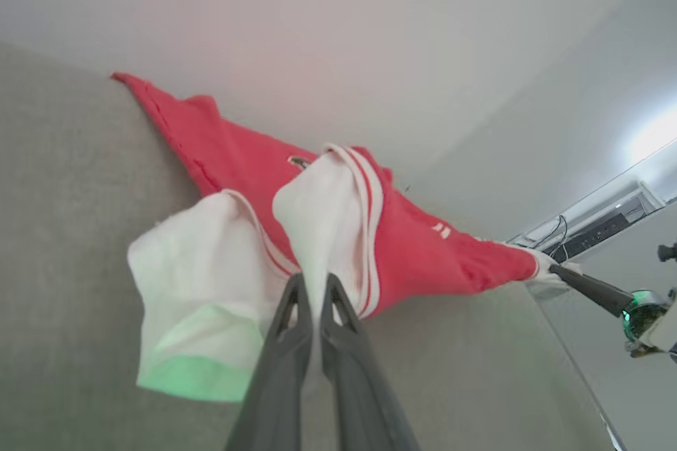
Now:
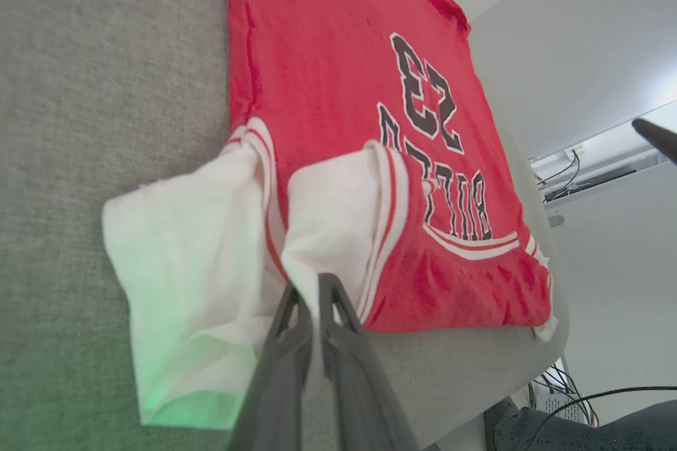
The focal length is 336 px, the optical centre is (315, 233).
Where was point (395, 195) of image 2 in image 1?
moved
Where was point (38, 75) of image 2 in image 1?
out of view
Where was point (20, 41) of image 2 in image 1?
out of view
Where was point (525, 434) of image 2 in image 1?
out of view
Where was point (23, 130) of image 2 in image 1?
out of view
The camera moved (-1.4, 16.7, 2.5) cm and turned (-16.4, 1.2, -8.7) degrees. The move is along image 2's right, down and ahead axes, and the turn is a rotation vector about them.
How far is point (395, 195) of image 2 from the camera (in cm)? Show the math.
Same point in image 1: it moved, so can't triangulate
Estimated depth ≈ 11.3 cm
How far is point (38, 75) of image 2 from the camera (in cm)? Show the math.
Same point in image 1: out of view, so can't triangulate
Estimated depth ≈ 9.2 cm
